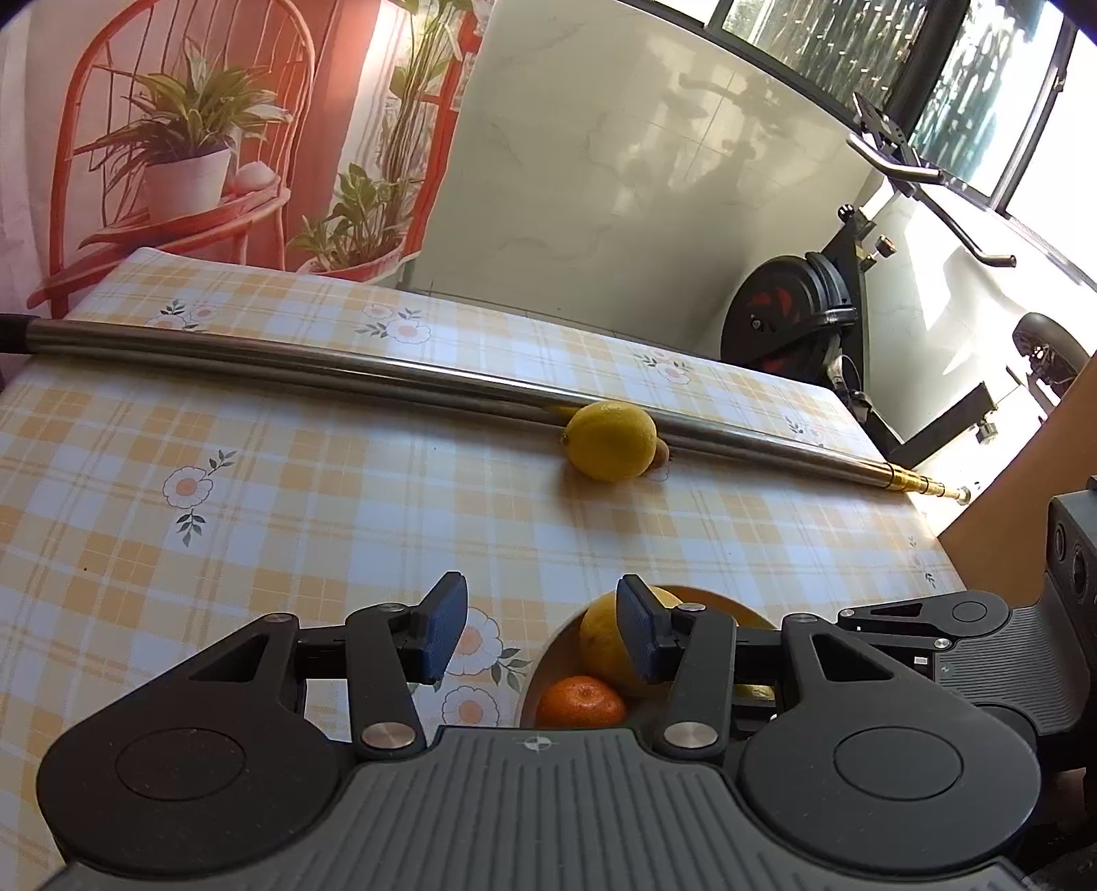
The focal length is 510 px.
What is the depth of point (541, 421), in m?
0.37
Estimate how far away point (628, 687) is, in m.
0.21
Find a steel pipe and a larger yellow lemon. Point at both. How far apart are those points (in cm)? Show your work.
Steel pipe: at (257, 360), depth ≈ 30.0 cm
Larger yellow lemon: at (607, 441), depth ≈ 32.5 cm
Gap in the image plane ≈ 23.7 cm
Depth gap = 32.5 - 30.0 = 2.5 cm
Straight-line distance = √(gap in the image plane² + depth gap²) = √(23.7² + 2.5²) = 23.8 cm
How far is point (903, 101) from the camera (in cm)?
107.5
